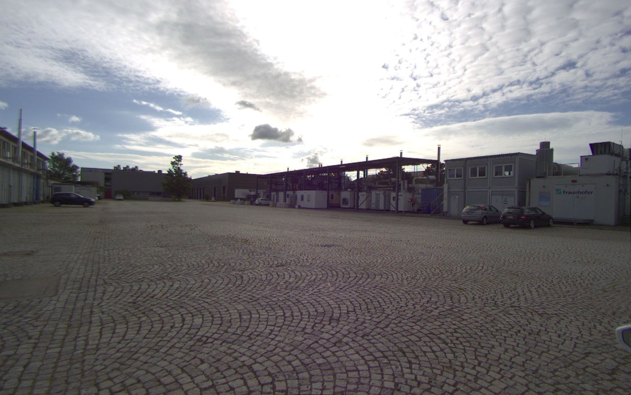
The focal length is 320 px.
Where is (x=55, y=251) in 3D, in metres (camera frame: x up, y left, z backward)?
(-1.24, 6.51, -8.02)

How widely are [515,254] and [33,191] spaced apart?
6319 centimetres

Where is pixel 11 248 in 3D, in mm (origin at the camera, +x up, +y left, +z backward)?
(-1181, 7766, -8213)

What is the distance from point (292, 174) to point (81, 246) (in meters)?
61.4

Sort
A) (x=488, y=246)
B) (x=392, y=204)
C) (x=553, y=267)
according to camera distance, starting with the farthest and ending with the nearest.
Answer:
(x=392, y=204)
(x=488, y=246)
(x=553, y=267)

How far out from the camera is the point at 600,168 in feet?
78.3

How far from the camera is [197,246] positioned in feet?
30.0

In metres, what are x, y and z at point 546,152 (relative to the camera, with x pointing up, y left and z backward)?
(3.83, -19.22, -27.21)

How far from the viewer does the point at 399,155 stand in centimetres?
4232

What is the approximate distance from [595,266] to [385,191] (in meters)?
39.0

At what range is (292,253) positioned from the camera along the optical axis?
812 cm

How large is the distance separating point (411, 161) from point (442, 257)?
37.7 meters

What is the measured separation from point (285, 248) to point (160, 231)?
6307 mm

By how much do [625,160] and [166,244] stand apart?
114 feet

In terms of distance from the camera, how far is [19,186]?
134ft

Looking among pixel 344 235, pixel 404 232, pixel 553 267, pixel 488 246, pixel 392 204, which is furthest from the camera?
pixel 392 204

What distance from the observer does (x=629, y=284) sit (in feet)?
19.5

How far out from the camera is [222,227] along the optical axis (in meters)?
14.1

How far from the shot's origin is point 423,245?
9.69 meters

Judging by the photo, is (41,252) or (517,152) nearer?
(41,252)

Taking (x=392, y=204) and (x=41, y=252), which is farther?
(x=392, y=204)

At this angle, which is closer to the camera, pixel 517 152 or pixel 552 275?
pixel 552 275

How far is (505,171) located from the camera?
115ft
